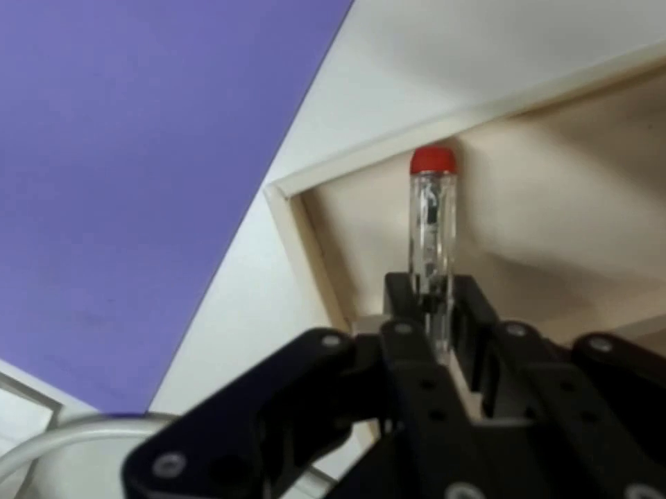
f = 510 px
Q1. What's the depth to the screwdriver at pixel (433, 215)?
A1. It's 16.9 cm away.

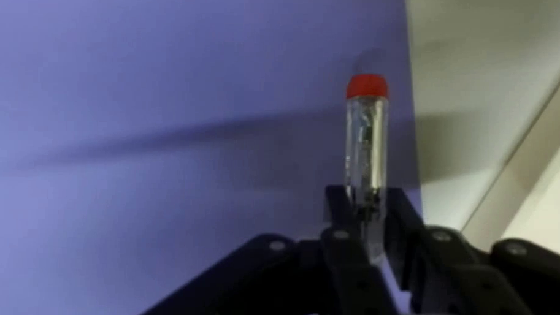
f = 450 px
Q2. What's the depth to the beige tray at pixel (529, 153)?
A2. It's 22.1 cm away.

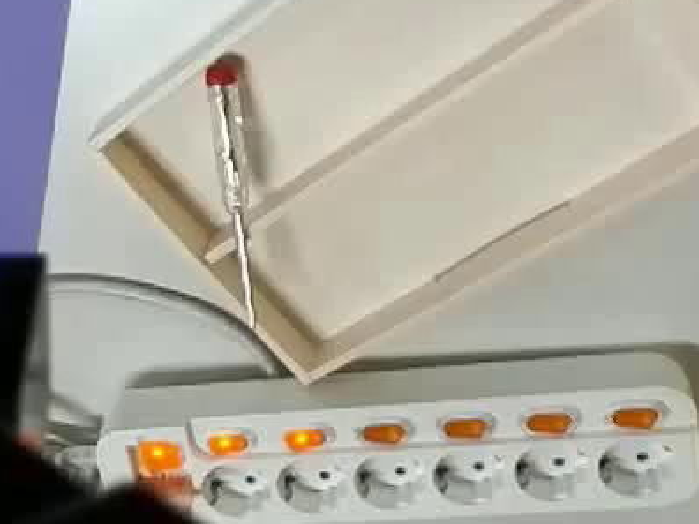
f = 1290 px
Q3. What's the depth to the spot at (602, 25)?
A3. It's 61.3 cm away.

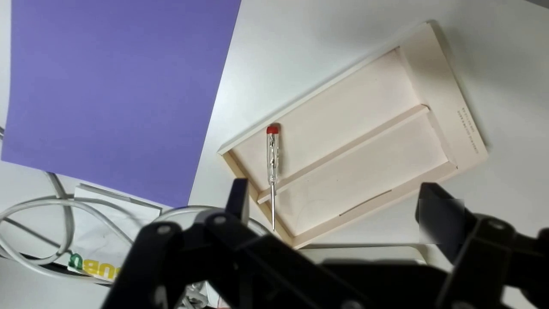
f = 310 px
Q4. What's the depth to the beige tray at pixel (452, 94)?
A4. It's 36.0 cm away.

